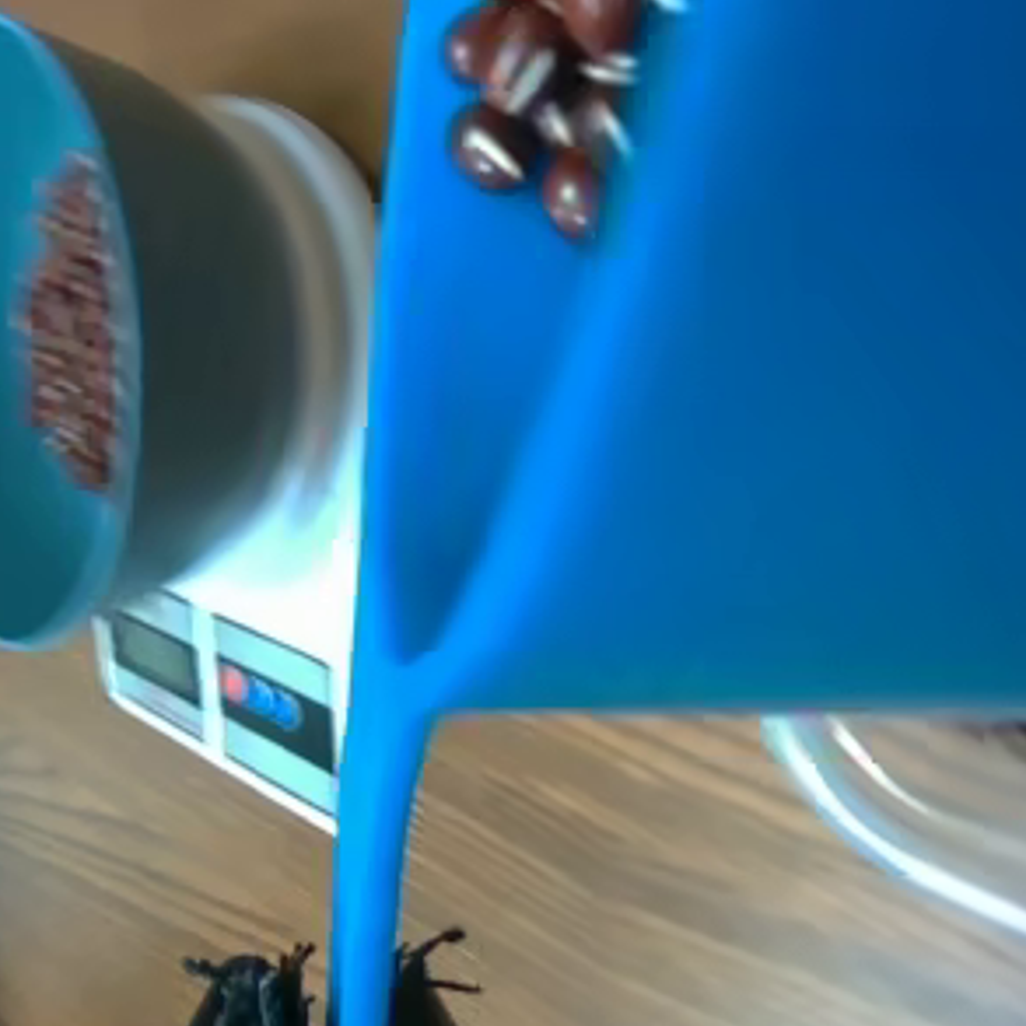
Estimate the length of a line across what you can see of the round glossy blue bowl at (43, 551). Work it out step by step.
Real size ~ 13.5 cm
Edges: (78, 50), (78, 625)
Apparent size = 625 - 50 = 575 px
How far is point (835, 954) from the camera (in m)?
0.256
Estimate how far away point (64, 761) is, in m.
0.541
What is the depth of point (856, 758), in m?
0.247
